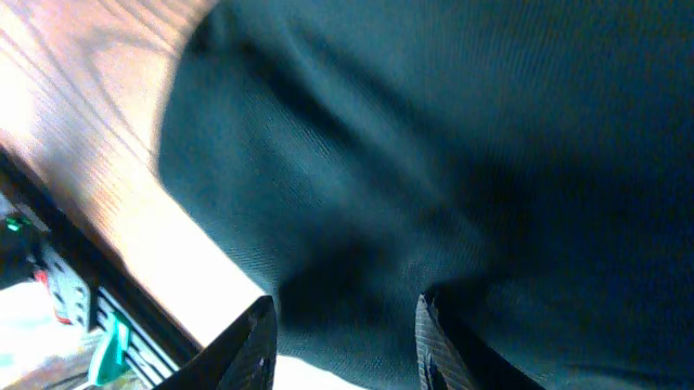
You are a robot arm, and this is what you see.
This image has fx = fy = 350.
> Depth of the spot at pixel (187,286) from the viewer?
Approx. 25.3 centimeters.
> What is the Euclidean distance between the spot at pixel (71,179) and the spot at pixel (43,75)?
Approx. 8.5 centimeters.
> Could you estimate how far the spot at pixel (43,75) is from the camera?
Approx. 27.6 centimeters.
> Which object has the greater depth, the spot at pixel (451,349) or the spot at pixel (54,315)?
The spot at pixel (54,315).
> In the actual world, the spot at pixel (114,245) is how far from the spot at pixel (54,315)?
Approx. 9.6 centimeters.
